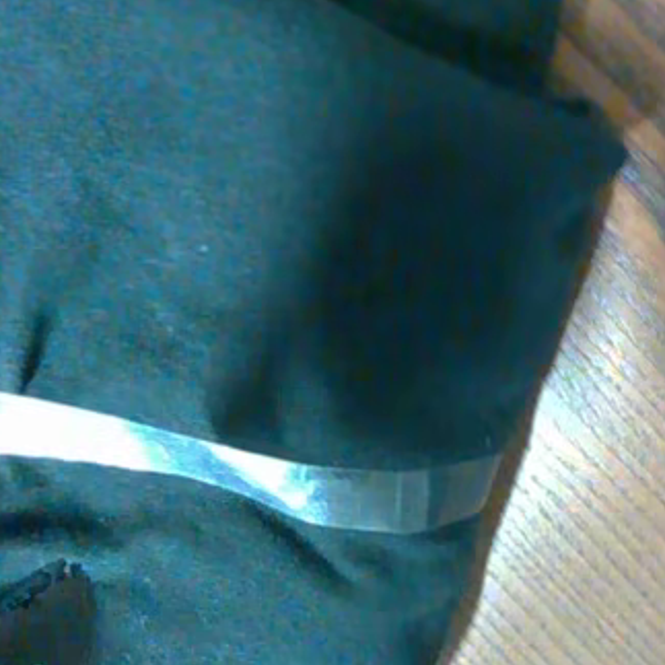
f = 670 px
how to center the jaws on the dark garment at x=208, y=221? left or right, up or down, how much 3.1 centimeters left and 4.3 centimeters up, then it's aligned.
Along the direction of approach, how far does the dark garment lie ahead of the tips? 4.1 centimeters from the fingertips.
